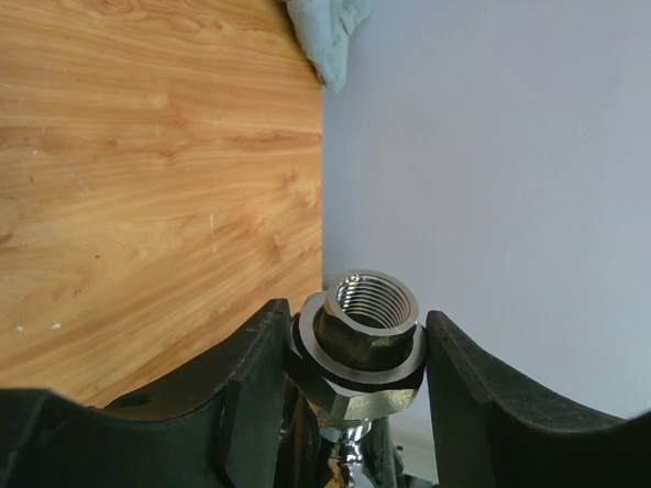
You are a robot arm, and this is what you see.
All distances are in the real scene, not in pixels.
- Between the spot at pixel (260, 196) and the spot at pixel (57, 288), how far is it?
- Roughly 283 mm in a straight line.
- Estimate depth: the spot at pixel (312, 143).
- I'd estimate 718 mm.
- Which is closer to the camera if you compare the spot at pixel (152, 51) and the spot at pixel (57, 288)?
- That's the spot at pixel (57, 288).
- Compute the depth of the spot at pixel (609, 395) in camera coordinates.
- Somewhere near 731 mm.
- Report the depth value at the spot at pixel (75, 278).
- Roughly 355 mm from the viewpoint.
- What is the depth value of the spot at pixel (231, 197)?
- It's roughly 531 mm from the lens.
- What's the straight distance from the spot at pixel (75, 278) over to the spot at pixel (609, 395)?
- Roughly 778 mm in a straight line.
